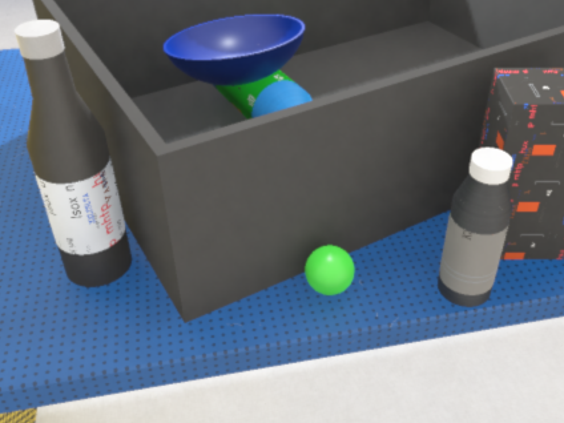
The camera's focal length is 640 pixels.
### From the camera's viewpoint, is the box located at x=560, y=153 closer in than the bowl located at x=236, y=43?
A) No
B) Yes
B

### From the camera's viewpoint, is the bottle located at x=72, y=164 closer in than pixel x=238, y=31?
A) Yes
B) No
A

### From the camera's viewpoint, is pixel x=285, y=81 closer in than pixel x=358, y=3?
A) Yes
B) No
A

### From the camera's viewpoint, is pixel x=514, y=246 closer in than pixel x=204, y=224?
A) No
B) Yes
A

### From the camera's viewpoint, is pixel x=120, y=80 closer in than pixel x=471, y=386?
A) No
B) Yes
B

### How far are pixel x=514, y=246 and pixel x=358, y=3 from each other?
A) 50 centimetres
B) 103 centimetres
A

